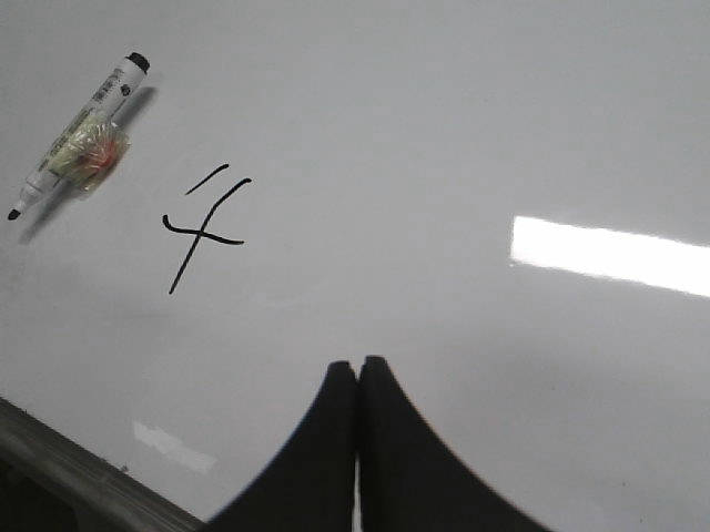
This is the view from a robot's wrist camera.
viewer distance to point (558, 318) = 23.5 centimetres
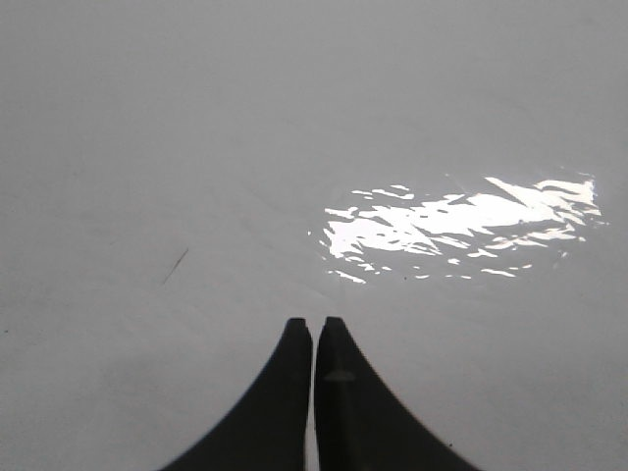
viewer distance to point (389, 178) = 21.3 centimetres
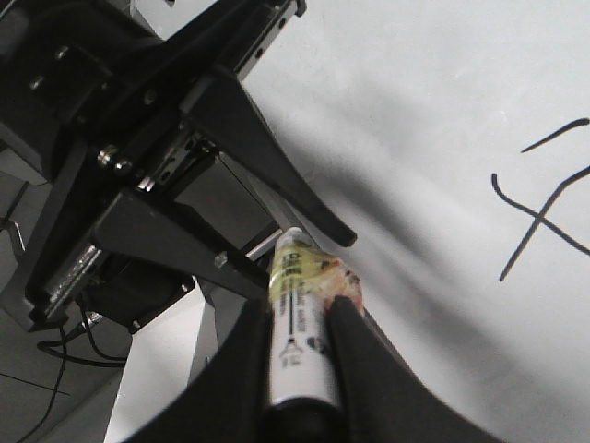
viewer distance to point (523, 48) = 21.2 centimetres
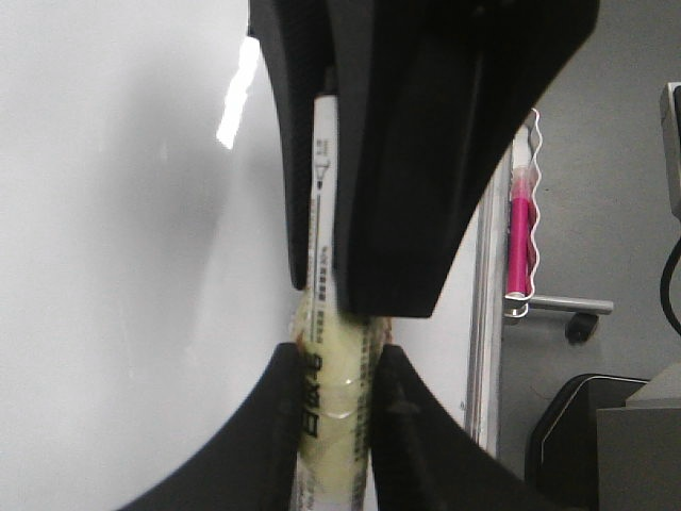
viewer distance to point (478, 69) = 10.2 centimetres
